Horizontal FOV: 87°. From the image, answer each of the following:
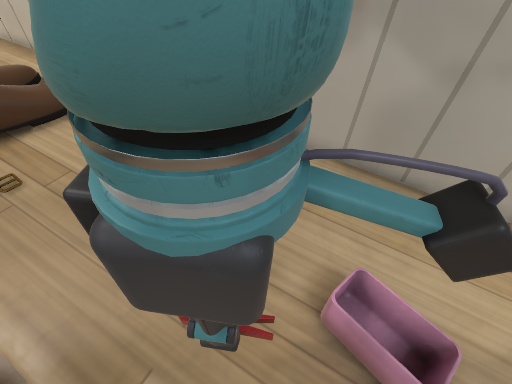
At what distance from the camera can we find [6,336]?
0.829 feet

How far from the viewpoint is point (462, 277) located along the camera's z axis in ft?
0.297

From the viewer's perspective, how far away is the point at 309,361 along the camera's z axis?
249 mm

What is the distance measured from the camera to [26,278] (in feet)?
0.961

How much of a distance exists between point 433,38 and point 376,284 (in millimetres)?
278

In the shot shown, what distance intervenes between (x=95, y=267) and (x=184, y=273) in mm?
293

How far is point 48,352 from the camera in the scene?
24.5 cm

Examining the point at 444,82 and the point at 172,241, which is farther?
the point at 444,82

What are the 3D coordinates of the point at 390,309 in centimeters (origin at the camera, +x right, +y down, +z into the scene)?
(12.9, 11.3, 25.7)

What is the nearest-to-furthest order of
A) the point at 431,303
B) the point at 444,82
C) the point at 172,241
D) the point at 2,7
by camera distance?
the point at 172,241 → the point at 431,303 → the point at 444,82 → the point at 2,7

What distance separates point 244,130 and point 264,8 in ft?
0.083

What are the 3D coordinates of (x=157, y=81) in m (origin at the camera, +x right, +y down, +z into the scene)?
(-0.013, -0.014, 0.034)

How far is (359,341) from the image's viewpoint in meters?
0.232

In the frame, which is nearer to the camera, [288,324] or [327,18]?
[327,18]

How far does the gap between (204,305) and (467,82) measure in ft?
1.245

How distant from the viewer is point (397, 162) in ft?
0.251

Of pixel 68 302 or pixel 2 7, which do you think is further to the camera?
pixel 2 7

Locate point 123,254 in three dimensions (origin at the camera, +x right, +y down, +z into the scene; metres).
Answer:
(-0.035, 0.016, 0.070)

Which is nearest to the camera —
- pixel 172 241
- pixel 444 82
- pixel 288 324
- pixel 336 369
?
pixel 172 241

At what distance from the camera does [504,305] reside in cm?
29.5

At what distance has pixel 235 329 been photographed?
142 millimetres

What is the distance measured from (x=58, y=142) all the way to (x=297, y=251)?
44.6 cm

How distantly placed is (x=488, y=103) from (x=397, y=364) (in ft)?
0.996
